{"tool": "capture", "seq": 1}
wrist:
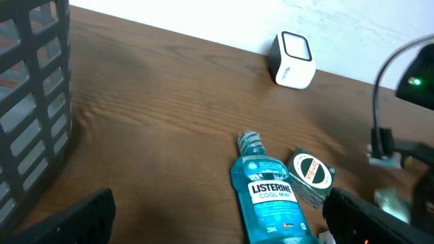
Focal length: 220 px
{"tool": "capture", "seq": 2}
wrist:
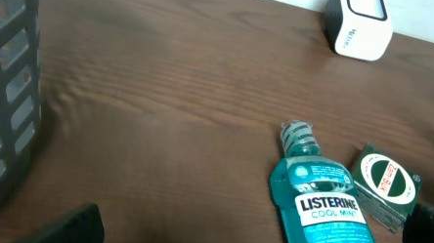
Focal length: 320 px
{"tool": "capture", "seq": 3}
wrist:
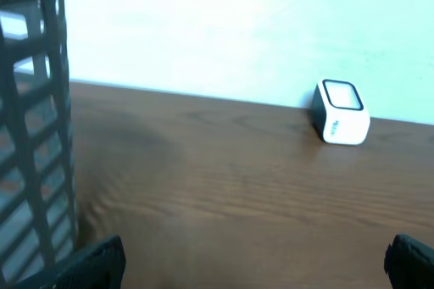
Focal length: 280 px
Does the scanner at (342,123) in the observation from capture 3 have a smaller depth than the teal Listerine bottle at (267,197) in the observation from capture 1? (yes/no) no
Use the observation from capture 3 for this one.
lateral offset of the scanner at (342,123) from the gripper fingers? right by 6.2in
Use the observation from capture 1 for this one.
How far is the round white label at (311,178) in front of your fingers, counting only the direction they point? around 6.2in
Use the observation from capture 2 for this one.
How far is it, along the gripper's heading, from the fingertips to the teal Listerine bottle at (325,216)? around 4.2in
